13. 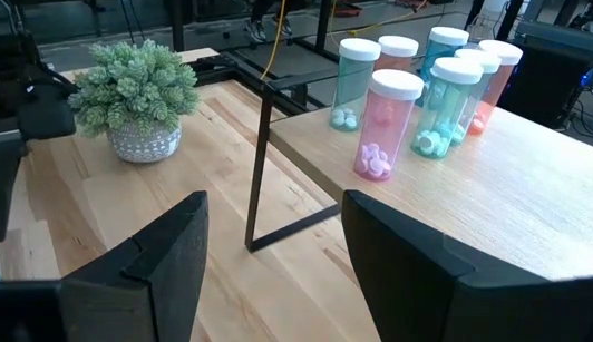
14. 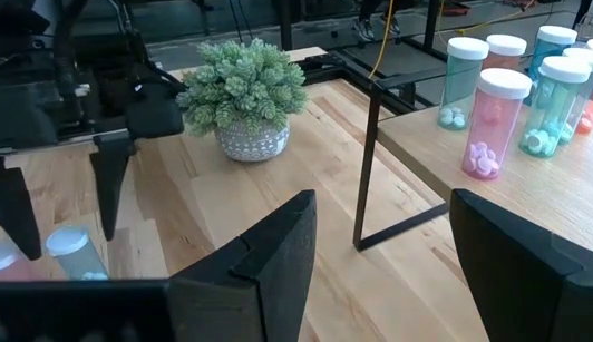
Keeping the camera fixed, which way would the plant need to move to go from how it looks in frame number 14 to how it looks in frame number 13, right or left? left
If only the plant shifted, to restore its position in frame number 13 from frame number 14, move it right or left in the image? left
